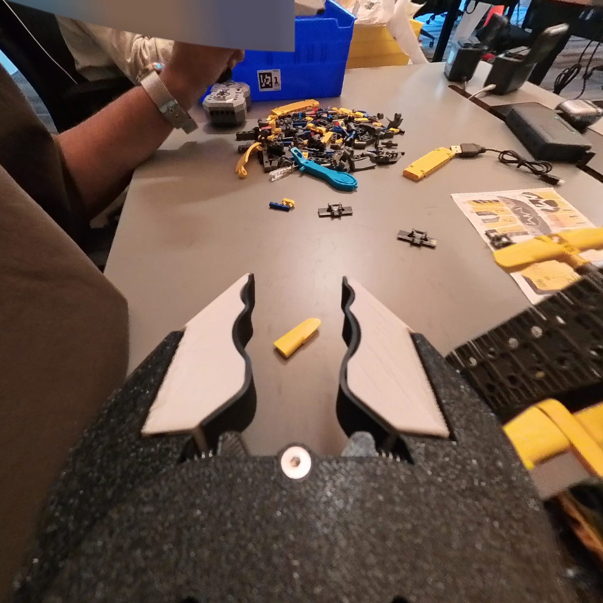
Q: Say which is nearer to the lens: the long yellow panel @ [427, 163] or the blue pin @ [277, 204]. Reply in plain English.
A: It's the blue pin.
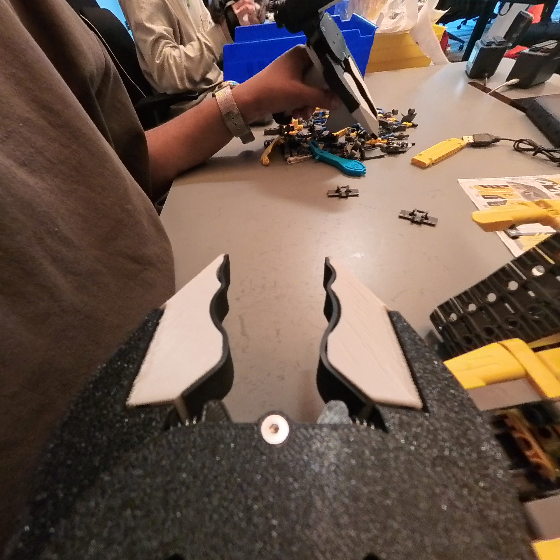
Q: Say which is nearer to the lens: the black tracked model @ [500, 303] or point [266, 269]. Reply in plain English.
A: It's the black tracked model @ [500, 303].
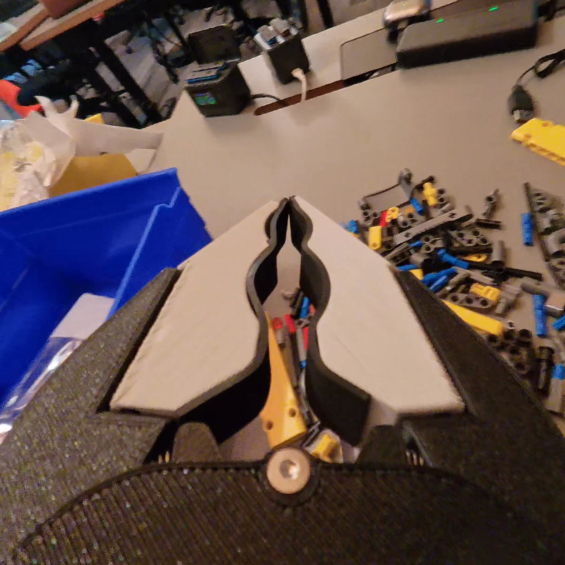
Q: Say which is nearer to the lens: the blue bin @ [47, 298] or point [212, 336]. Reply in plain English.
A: It's point [212, 336].
